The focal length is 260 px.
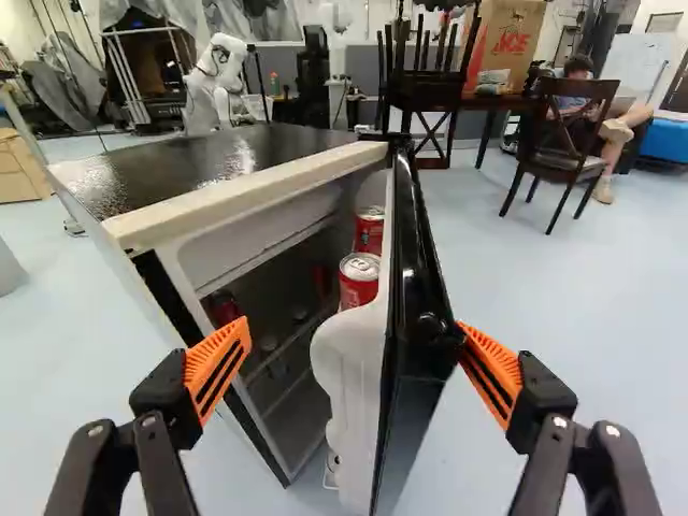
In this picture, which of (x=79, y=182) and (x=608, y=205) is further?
(x=608, y=205)

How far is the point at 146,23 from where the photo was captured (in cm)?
341.7

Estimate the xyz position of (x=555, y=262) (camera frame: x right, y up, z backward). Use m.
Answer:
(1.194, 0.039, -1.518)

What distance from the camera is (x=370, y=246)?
464mm

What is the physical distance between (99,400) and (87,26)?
8410 mm

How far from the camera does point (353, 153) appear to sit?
0.42 metres

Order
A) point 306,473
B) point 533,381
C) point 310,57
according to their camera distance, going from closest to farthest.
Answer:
1. point 533,381
2. point 306,473
3. point 310,57

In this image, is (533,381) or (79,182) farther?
(79,182)

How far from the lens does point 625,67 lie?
13.632 ft

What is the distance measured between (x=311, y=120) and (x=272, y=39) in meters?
1.79

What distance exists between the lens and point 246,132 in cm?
56.3

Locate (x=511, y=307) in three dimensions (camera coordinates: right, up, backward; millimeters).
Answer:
(748, -185, -1225)

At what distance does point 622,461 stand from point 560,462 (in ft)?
0.07

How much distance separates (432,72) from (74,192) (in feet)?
7.03

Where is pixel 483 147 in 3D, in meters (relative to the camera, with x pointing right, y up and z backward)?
(1.457, 1.383, -2.896)

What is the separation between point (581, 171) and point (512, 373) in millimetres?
2066

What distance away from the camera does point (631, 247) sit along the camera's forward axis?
164.3 cm

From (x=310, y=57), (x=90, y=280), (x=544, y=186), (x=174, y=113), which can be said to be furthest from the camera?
(x=174, y=113)

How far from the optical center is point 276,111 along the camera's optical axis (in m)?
2.49

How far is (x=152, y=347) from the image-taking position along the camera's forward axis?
105.9 centimetres

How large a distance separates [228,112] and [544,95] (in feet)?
7.62

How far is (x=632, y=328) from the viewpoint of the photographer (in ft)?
3.66

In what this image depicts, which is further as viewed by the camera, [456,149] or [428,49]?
[456,149]
